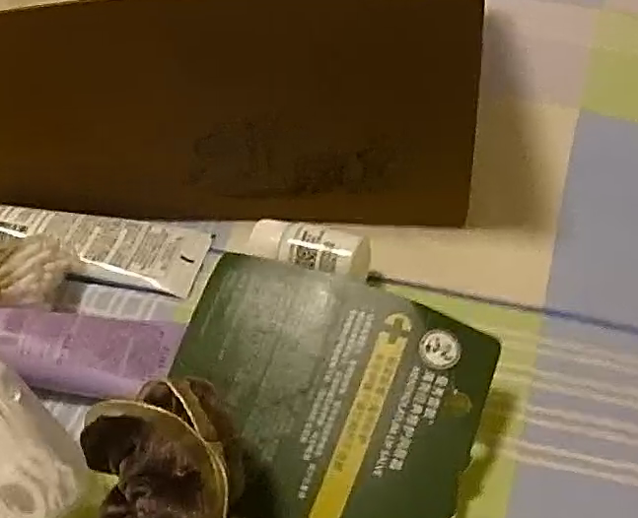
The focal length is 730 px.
the depth at the spot at pixel <76, 118> (cm)? No need to be exact. Spell it out. Thirty-two centimetres
Which is further off, the spot at pixel <554, 402> or the spot at pixel <206, 504>? The spot at pixel <554, 402>
Please tell me the depth of the spot at pixel <374, 344> as seen from the camera. [cm] No need to be exact. Spell it out. Twenty-four centimetres
The spot at pixel <255, 47> vs the spot at pixel <55, 169>: is the first one nearer the camera? Yes
What's the distance from my viewpoint to the spot at pixel <256, 252> (cm)? No need to be exact. Spell it out. Thirty-one centimetres
